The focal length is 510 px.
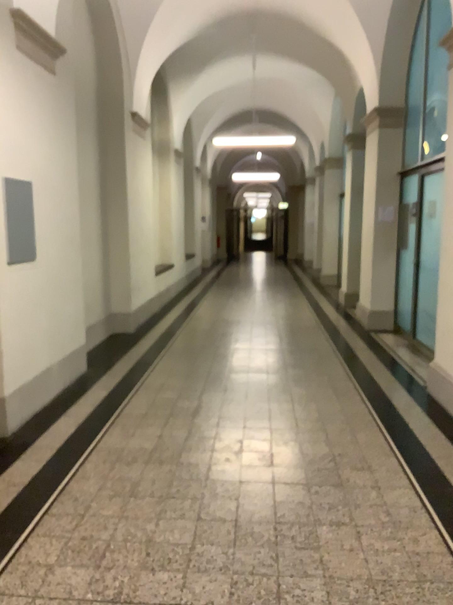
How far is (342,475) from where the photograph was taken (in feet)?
10.2

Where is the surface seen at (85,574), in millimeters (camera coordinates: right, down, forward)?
(-616, 1218, 2229)

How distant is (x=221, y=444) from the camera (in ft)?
11.6

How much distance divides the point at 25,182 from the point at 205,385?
232cm

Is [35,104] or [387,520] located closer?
[387,520]

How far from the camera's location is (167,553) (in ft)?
7.77

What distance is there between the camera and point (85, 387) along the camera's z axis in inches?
183

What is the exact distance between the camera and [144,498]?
2.82 metres

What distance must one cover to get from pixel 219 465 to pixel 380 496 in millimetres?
977

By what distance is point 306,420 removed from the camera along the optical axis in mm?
3941

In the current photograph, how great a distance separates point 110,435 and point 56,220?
6.37 feet

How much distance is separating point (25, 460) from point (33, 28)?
10.5ft

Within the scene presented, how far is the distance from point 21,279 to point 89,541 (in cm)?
207

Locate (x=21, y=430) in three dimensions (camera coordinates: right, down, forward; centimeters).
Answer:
(-151, 99, 377)

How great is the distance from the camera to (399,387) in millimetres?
4668

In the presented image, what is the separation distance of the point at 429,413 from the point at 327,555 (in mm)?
2076

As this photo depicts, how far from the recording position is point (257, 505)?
277cm

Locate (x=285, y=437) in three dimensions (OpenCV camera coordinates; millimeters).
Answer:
(430, 1012, 3646)

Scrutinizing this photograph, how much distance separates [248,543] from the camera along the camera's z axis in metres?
2.44
